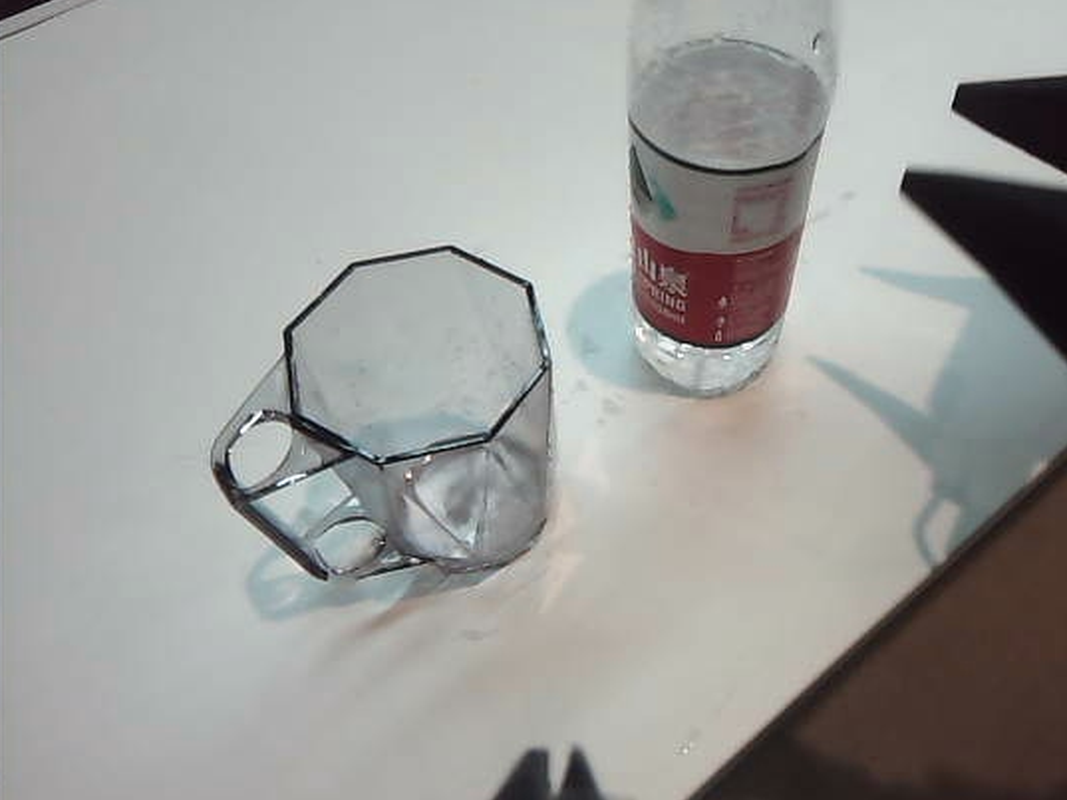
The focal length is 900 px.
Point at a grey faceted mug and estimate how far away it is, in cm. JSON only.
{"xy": [438, 332], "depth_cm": 32.5}
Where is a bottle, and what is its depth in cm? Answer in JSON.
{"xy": [734, 70], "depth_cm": 26.6}
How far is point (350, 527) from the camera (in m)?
0.350
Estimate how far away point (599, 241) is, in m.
0.436
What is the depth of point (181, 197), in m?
0.449
